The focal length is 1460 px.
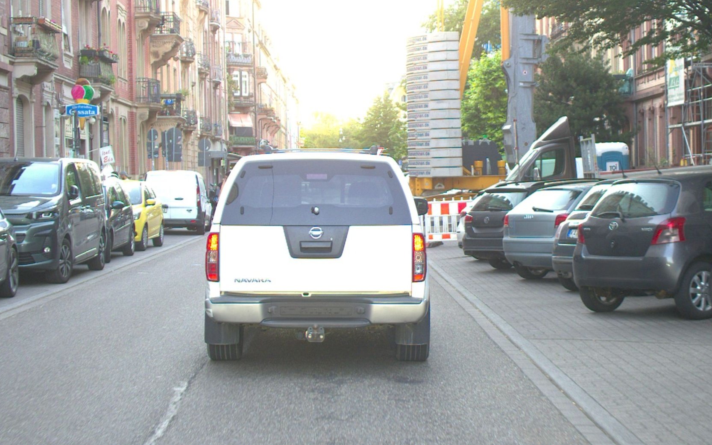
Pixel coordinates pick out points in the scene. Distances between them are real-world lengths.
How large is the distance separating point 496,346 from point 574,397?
10.0ft

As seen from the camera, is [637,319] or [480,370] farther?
[637,319]

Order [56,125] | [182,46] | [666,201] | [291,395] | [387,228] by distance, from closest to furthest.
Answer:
[291,395] < [387,228] < [666,201] < [56,125] < [182,46]

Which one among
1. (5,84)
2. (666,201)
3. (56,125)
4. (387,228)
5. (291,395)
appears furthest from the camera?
(56,125)

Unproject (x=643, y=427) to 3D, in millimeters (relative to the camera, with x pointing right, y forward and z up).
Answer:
(1778, 9026, -1258)

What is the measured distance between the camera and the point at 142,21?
56550mm

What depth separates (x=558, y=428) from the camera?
9.17 m

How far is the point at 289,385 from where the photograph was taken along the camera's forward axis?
1097 cm

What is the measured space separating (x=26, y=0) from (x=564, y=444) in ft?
101

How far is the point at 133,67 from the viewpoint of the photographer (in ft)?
179

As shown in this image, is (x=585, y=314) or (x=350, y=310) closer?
(x=350, y=310)

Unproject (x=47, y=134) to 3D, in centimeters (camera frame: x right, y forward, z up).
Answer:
(-814, 3864, 231)

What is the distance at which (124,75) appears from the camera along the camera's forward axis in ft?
155

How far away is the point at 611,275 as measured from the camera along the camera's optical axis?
1550 cm

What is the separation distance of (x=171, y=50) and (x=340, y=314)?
52.2m

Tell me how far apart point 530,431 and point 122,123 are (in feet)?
147

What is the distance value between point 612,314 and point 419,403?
6231 mm

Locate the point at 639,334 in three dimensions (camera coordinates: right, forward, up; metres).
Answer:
(2.70, 13.95, -1.06)

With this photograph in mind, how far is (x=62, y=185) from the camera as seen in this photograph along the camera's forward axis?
21841mm

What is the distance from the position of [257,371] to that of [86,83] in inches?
1337

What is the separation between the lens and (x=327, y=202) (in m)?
12.6

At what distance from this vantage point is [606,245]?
15648 mm

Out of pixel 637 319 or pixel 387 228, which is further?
pixel 637 319
